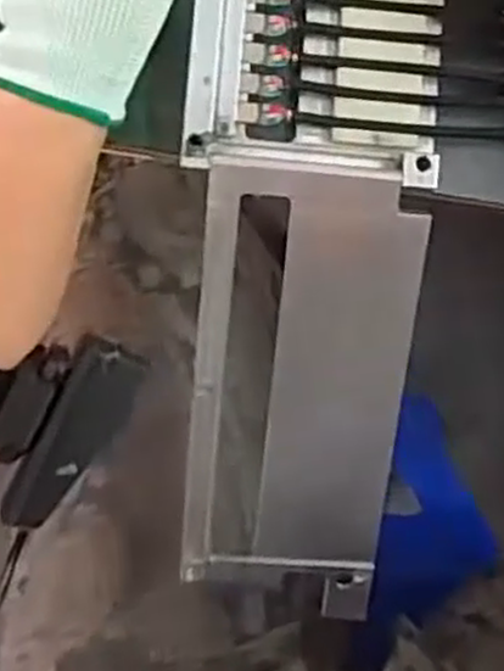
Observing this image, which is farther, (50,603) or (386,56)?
(50,603)

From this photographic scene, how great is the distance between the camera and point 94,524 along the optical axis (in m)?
0.516

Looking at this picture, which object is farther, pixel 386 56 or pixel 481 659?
pixel 481 659

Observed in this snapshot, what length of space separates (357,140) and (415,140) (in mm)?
23

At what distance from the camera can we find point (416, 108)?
35.4 centimetres

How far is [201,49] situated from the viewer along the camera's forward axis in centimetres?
34.0

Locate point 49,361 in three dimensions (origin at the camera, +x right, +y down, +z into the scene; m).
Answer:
(-0.072, 0.008, 0.334)

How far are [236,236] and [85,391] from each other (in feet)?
0.265

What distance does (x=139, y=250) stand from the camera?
1.702 feet

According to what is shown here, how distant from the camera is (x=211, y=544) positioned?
430 millimetres

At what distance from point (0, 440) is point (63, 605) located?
8.50 inches

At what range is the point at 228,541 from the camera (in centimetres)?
42.9

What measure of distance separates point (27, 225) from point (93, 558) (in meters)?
0.254

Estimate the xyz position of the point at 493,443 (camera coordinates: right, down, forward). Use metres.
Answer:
(0.287, 0.127, 1.089)

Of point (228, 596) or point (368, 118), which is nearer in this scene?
point (368, 118)

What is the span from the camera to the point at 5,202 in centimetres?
30.8

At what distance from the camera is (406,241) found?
36.2 cm

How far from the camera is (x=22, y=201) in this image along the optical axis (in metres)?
0.311

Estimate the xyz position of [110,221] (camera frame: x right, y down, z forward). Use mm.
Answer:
(-82, -67, 535)

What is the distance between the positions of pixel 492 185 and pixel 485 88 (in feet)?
0.129

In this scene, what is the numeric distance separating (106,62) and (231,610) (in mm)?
324
